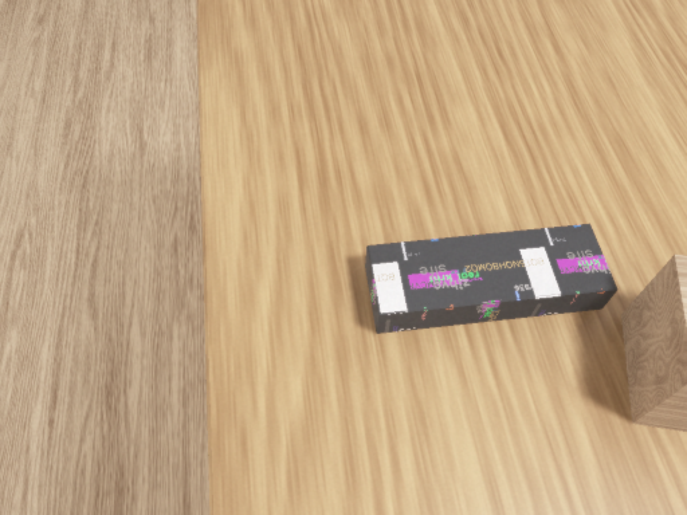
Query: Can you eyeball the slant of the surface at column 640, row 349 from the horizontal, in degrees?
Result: 90
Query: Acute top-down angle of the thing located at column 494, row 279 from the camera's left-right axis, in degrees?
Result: 7
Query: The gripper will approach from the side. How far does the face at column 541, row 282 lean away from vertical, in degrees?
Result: 90
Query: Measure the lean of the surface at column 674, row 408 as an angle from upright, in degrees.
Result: 0
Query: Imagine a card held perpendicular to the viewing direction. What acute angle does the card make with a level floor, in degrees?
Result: 32
